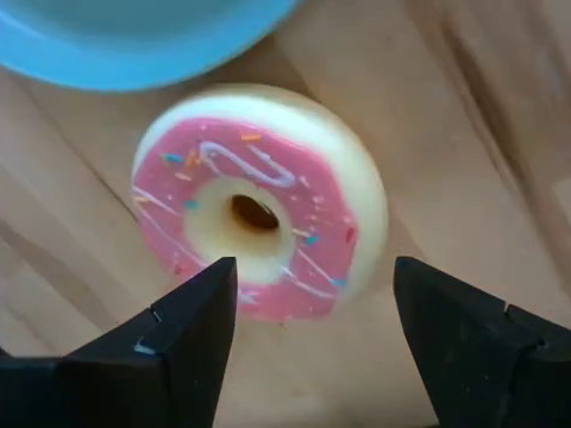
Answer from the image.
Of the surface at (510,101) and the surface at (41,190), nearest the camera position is the surface at (510,101).
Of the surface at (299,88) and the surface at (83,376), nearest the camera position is the surface at (83,376).
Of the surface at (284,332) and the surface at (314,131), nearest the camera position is the surface at (314,131).
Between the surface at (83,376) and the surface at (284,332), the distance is 139mm.
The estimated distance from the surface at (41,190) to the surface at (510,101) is 178mm.
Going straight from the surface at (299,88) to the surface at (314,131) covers 17mm.
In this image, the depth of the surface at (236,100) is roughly 105mm.
